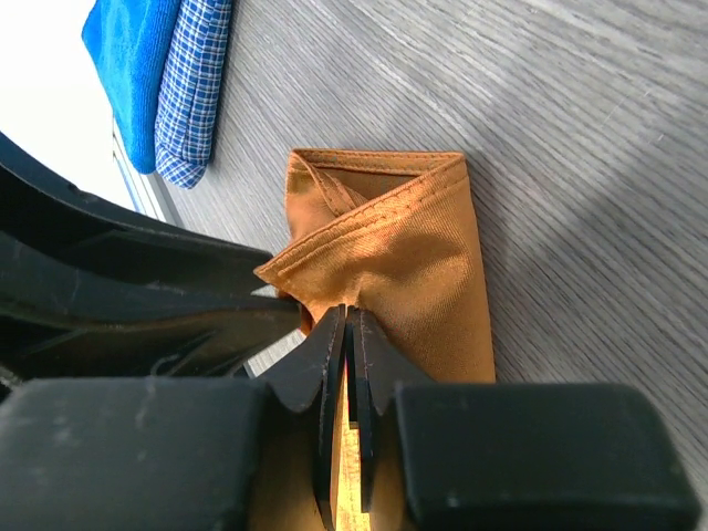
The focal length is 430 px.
Going by the picture, should the blue towel at pixel (126,33) be shifted left or right to make it more off-centre?
=> left
Suppose the blue towel at pixel (126,33) moved straight down the image without any sideways drift. Would it end up in the left half of the frame?
=> yes
The checkered cloth at pixel (188,99) sits toward which compass direction, east or west, if this photo was taken with the camera level and looking south?
=> east
